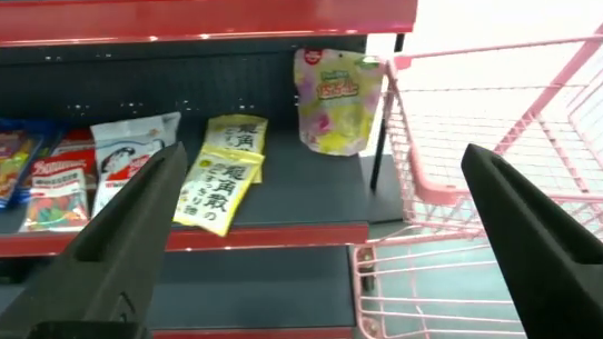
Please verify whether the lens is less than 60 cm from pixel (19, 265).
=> No.
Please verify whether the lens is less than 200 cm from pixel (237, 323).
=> Yes.
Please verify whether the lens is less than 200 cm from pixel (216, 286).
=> Yes.
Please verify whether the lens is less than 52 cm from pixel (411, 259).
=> No.
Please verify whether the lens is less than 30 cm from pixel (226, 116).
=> No.
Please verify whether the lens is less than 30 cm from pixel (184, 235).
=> No.
